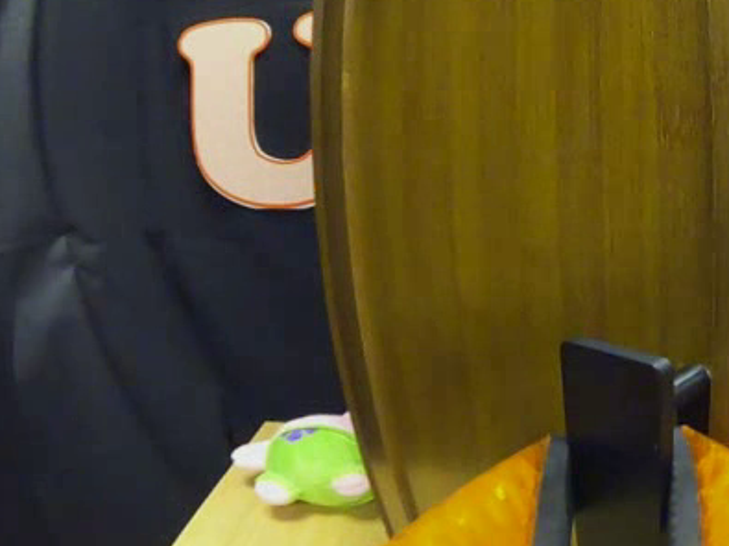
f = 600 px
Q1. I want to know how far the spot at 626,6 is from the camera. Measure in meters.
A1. 0.140 m

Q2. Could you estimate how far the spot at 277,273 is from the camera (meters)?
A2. 0.986 m

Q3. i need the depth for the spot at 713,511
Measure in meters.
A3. 0.090 m

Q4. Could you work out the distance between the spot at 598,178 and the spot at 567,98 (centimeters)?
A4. 3.1 cm

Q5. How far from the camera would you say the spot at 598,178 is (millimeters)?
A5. 162 mm

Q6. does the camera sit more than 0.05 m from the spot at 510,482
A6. yep

